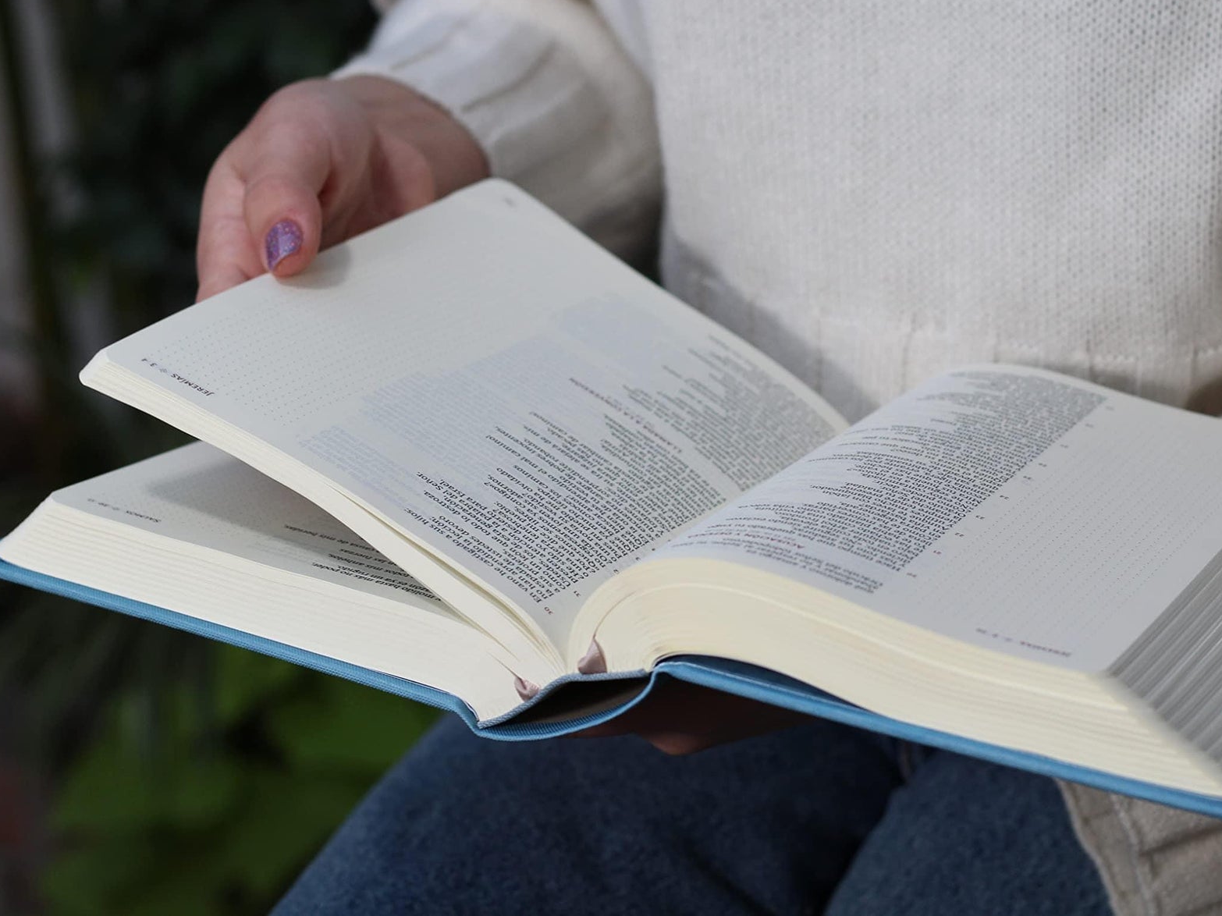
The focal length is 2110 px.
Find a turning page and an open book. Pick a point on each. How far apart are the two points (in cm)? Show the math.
Turning page: at (488, 394), depth ≈ 50.4 cm
Open book: at (737, 522), depth ≈ 45.5 cm
Gap in the image plane ≈ 6.5 cm
Depth gap = 50.4 - 45.5 = 4.9 cm
Total distance = sqrt(gap in the image plane^2 + depth gap^2) = sqrt(6.5^2 + 4.9^2) = 8.1 cm
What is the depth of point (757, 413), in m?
0.536
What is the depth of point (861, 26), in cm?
55.2
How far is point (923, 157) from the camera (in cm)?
55.9
